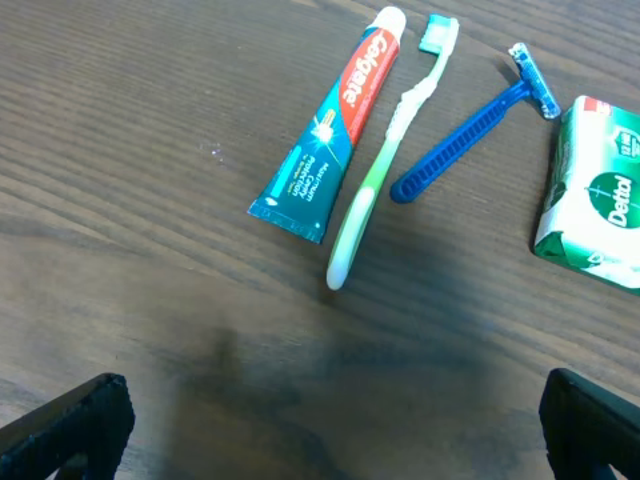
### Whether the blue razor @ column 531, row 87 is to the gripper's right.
Yep.

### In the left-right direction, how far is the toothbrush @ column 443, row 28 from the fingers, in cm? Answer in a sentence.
The off-center distance of the toothbrush @ column 443, row 28 from the gripper centerline is 7.0 centimeters to the right.

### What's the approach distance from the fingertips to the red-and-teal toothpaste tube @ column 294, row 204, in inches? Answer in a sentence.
The approach depth from the fingertips to the red-and-teal toothpaste tube @ column 294, row 204 is about 4.3 inches.

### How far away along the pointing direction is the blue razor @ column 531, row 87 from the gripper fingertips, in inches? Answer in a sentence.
Ignoring sideways offset, the blue razor @ column 531, row 87 is ahead of the fingertips along the gripper's axis by 6.9 inches.

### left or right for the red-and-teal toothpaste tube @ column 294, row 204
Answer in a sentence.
Compared with the jaws, the red-and-teal toothpaste tube @ column 294, row 204 is off to the left.

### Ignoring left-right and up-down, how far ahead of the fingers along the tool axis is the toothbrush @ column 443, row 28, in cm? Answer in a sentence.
The forward offset of the toothbrush @ column 443, row 28 from the gripper's fingertips along the approach axis is 21.3 centimeters.

